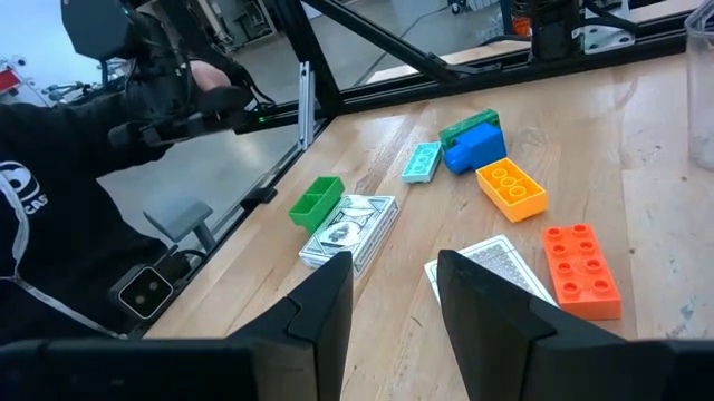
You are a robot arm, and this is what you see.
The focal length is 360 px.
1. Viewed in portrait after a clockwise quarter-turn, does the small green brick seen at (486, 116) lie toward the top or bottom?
bottom
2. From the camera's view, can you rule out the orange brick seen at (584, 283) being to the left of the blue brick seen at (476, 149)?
yes
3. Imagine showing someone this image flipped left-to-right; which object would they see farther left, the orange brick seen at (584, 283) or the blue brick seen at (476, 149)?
the orange brick
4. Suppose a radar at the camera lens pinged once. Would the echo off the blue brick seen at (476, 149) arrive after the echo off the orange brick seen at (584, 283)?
yes
